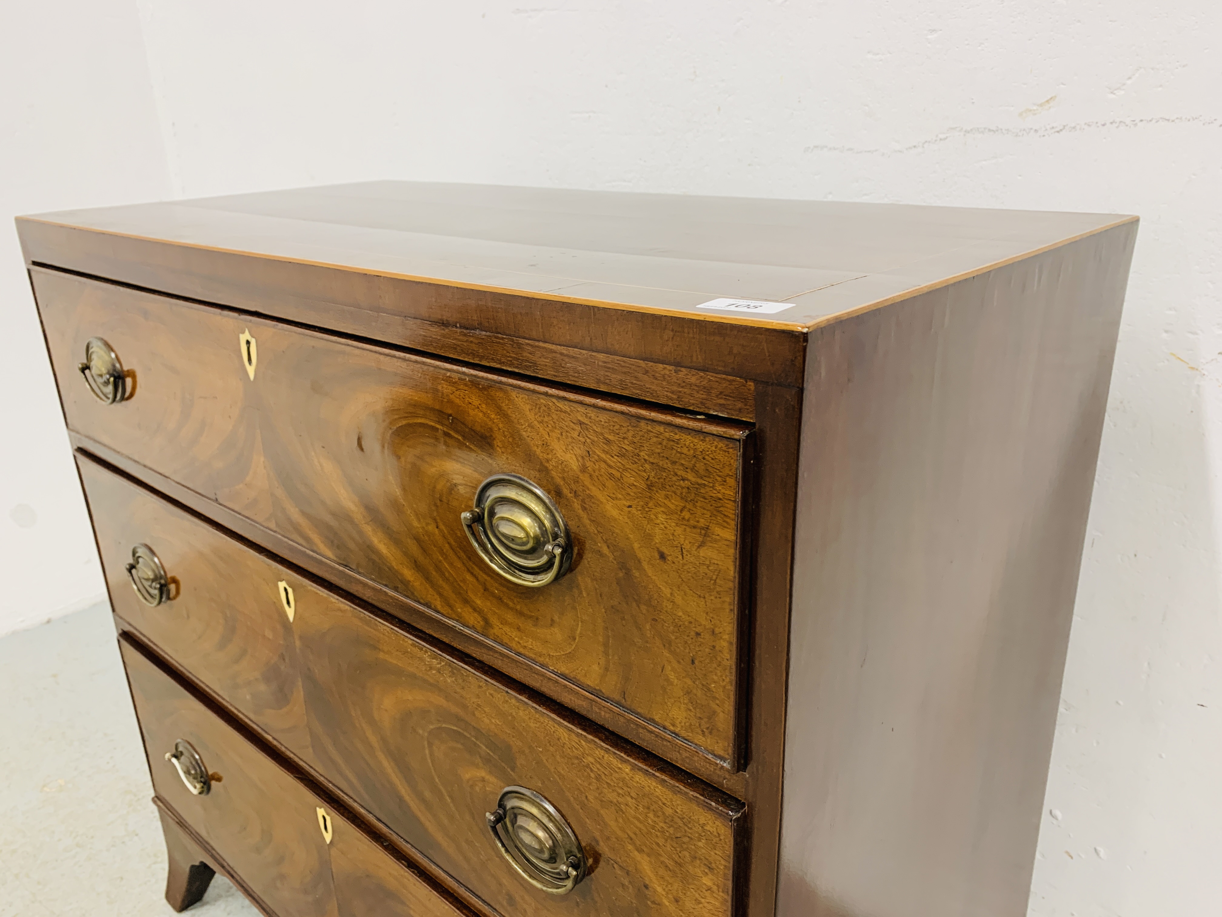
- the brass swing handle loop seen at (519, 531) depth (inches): 31
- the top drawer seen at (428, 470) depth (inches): 34
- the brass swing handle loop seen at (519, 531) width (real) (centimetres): 7
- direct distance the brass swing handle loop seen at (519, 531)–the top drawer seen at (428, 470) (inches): 4
